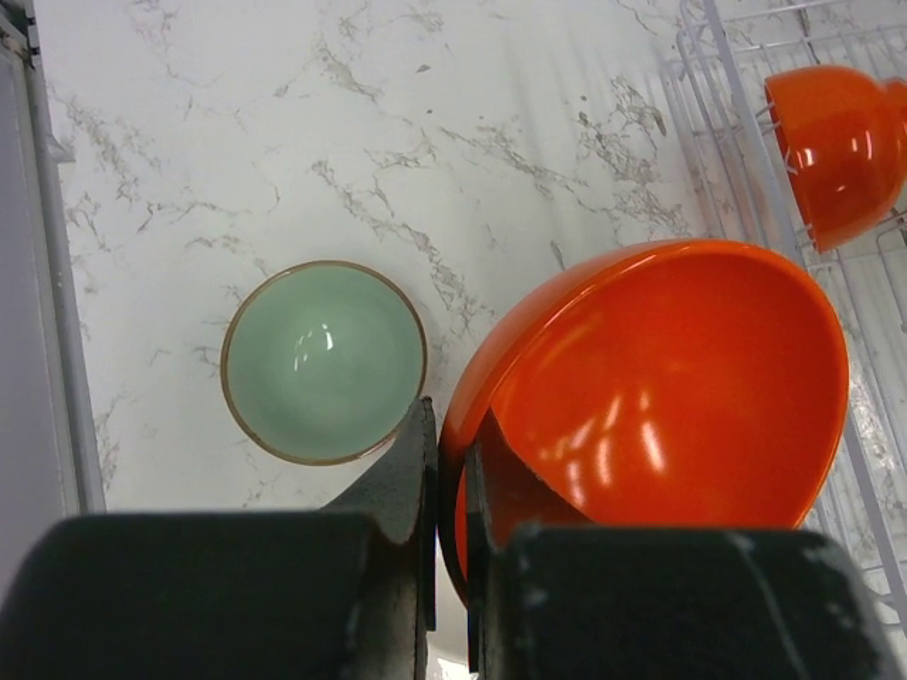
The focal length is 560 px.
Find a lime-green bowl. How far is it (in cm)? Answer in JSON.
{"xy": [322, 354], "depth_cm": 36.1}
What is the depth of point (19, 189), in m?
0.45
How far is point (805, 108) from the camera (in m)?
0.30
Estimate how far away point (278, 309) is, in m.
0.34
